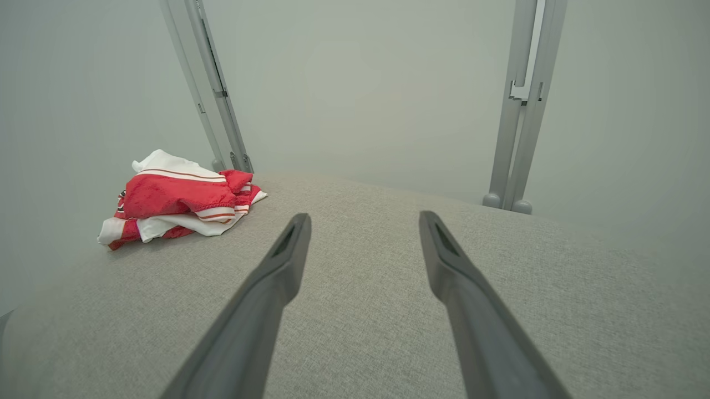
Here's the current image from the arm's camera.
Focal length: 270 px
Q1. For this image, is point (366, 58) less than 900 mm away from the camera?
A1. yes

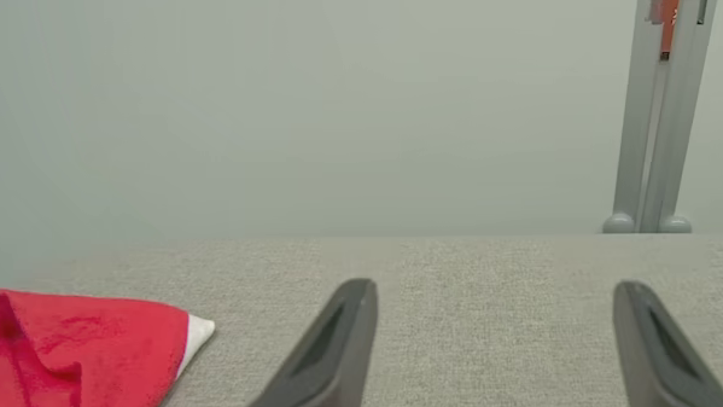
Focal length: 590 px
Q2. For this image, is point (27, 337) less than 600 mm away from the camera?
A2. yes

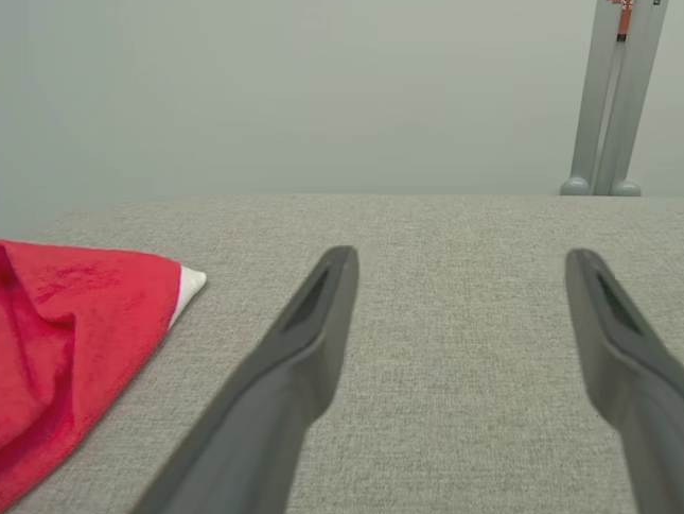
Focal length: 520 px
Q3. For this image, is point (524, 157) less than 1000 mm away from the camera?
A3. yes

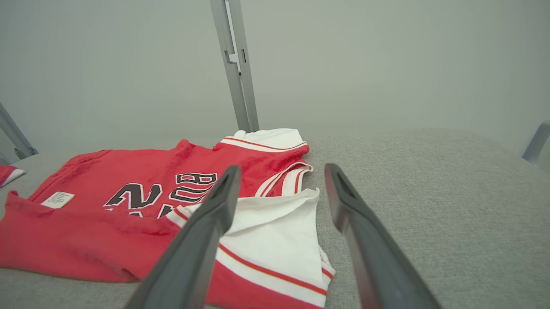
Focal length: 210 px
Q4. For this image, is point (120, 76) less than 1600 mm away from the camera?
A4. yes

